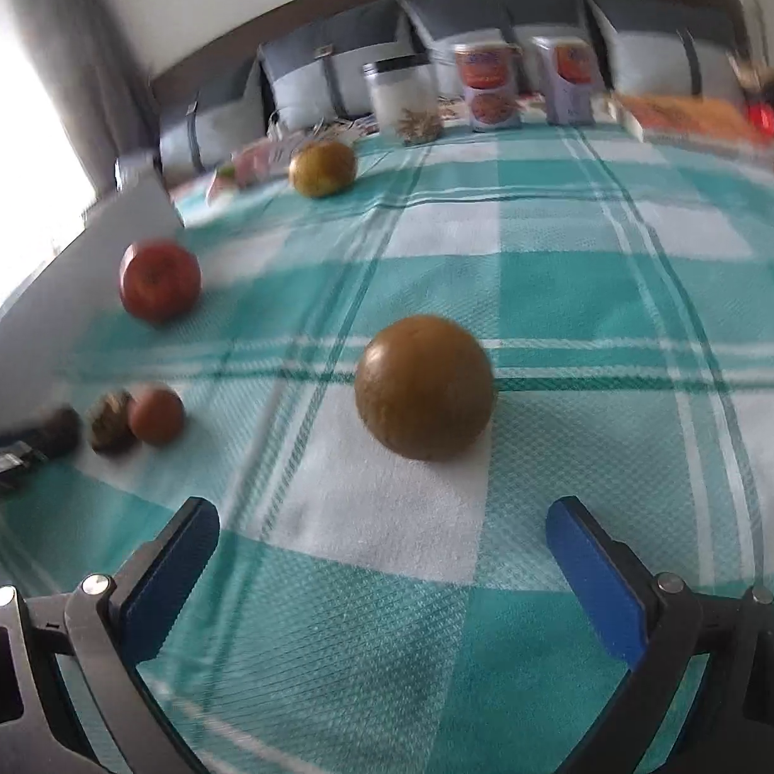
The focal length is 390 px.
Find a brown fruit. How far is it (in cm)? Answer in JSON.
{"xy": [424, 377], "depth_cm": 11.3}
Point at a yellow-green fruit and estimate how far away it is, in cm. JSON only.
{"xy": [323, 167], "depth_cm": 31.7}
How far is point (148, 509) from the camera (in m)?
0.157
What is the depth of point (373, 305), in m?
0.204
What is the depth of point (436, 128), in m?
0.397
